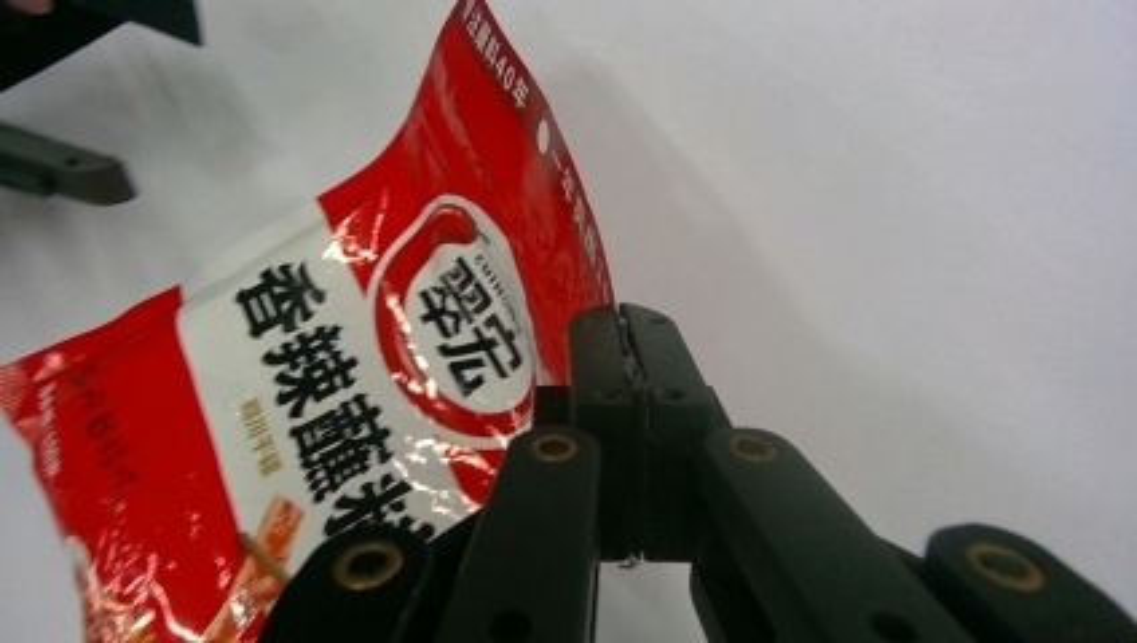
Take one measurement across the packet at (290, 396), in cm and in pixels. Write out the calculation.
Real span ≈ 17.8 cm
Opposite edges: (75, 568), (574, 171)
Span in the image = sqrt((574 - 75)^2 + (568 - 171)^2) = 638 px
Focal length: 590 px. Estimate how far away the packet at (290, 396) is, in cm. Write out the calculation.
Distance = focal length * real span / span in the image = 590 * 17.8 / 638 = 16.5 cm
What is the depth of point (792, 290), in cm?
17.3
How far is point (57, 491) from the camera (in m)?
0.18
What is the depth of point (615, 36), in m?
0.22
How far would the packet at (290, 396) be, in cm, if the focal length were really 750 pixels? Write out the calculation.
Distance = focal length * real span / span in the image = 750 * 17.8 / 638 = 20.9 cm
